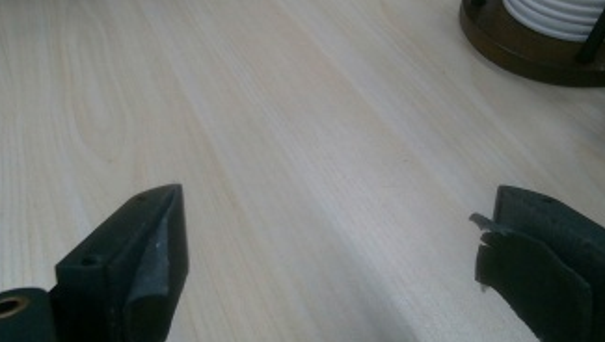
The estimated depth of the spot at pixel x=177, y=175 from the camera is 0.19 m.
The scene depth at the spot at pixel x=246, y=244 is 0.17 m.
The scene depth at the spot at pixel x=578, y=276 is 0.07 m.
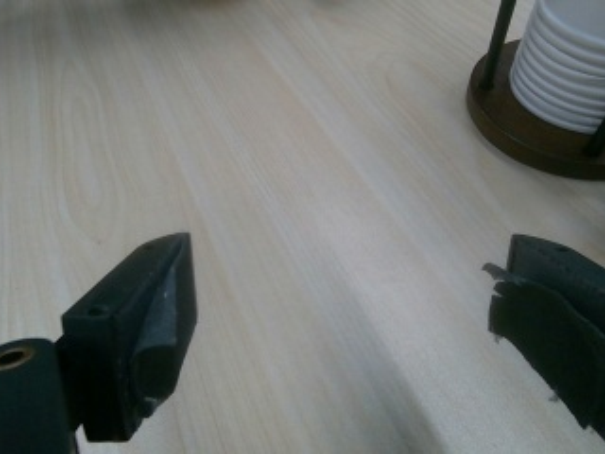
The estimated depth of the spot at pixel x=171, y=165 from the camera is 0.23 m.
The scene depth at the spot at pixel x=322, y=159 is 0.22 m.
The scene depth at the spot at pixel x=195, y=55 is 0.29 m.
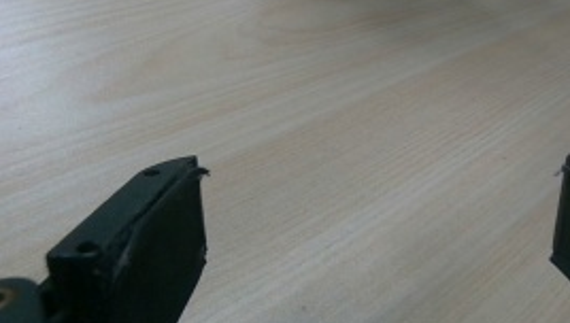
The estimated depth of the spot at pixel x=288, y=205 from the camera is 0.16 m.
The scene depth at the spot at pixel x=309, y=234 is 0.15 m.
The scene depth at the spot at pixel x=239, y=141 is 0.18 m.
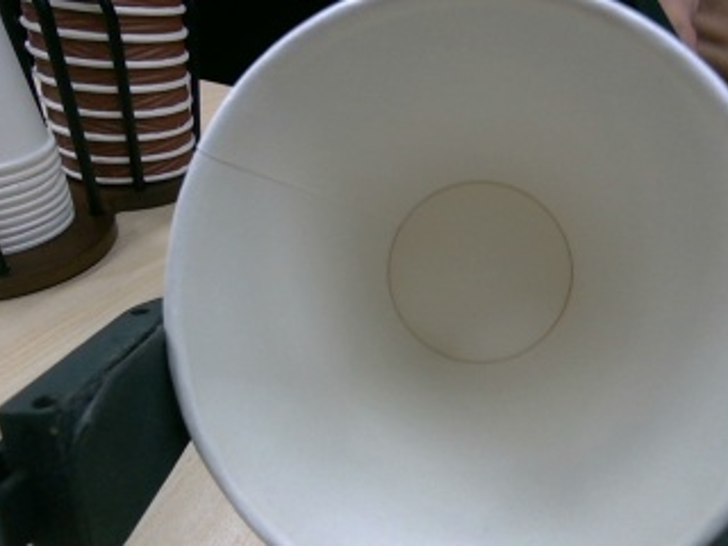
The estimated depth of the spot at pixel x=219, y=310 from the camera is 0.08 m.
The scene depth at the spot at pixel x=126, y=478 is 0.07 m.
The scene depth at the spot at pixel x=44, y=55 is 0.28 m.
